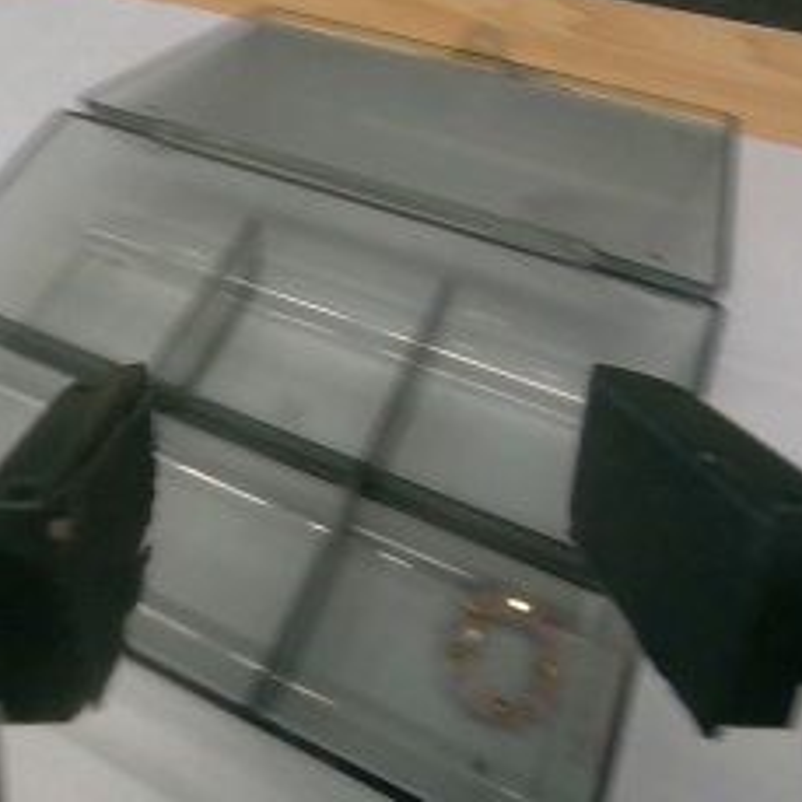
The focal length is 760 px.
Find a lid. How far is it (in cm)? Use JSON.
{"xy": [572, 169], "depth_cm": 24.4}
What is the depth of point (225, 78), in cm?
29.3
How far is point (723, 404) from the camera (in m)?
0.21
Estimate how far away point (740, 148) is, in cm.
25.8
